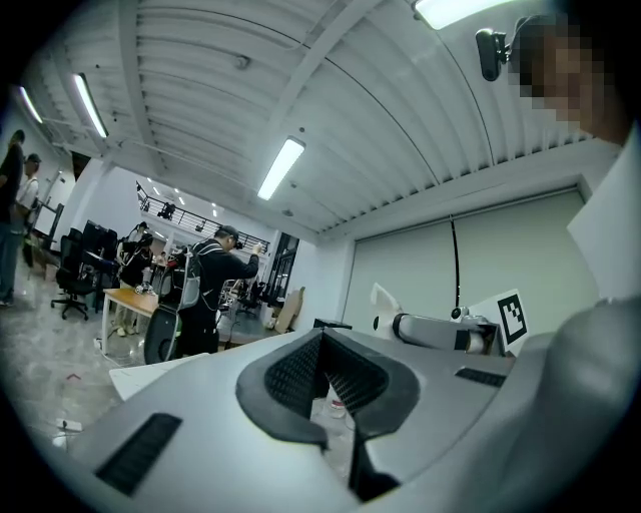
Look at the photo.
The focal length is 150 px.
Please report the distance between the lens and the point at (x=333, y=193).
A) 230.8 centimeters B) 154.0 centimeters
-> A
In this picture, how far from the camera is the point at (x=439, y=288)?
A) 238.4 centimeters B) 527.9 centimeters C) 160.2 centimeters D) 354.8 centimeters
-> C
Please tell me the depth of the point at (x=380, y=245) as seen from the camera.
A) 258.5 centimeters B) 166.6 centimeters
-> A
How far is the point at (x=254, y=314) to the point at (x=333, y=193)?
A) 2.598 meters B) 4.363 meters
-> B
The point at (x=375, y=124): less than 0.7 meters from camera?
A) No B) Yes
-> A
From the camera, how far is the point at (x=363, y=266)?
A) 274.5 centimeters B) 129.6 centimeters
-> A
